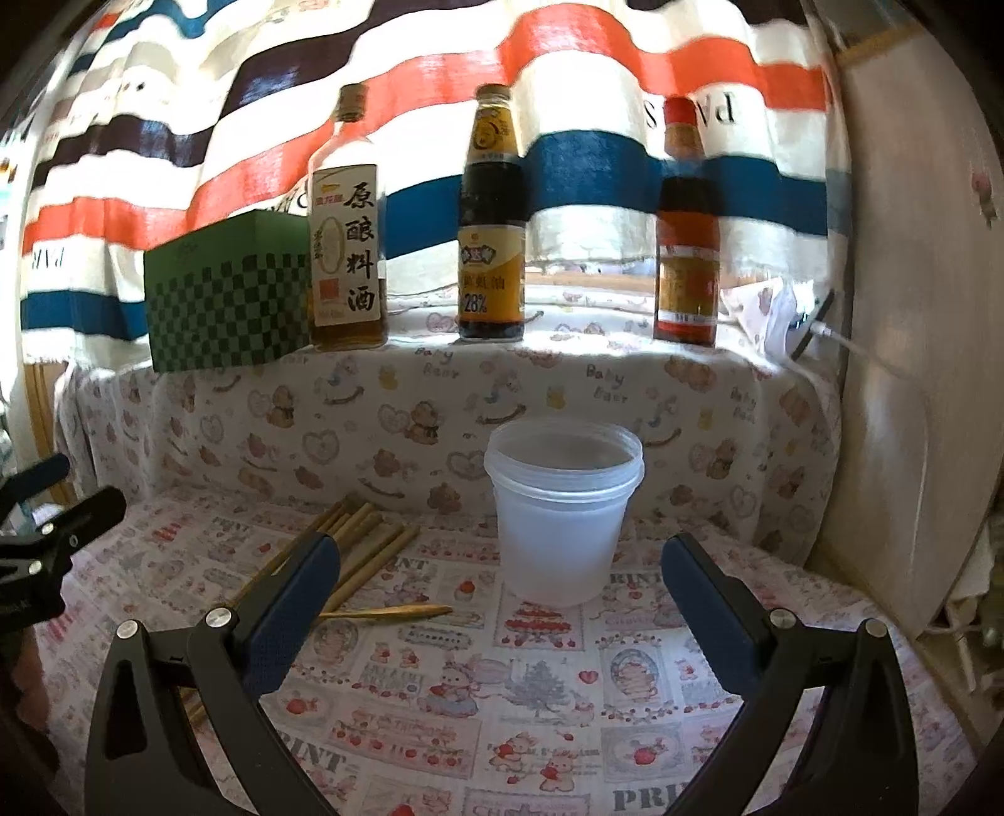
> How wide does the hand have to open to take the translucent plastic cup at <566, 480> in centimeters? Number only.
7.4
> Tell me how far into the scene the printed cloth at <503, 703> sits, measured from the camera. Report lengths in centimeters. Number only.
15.8
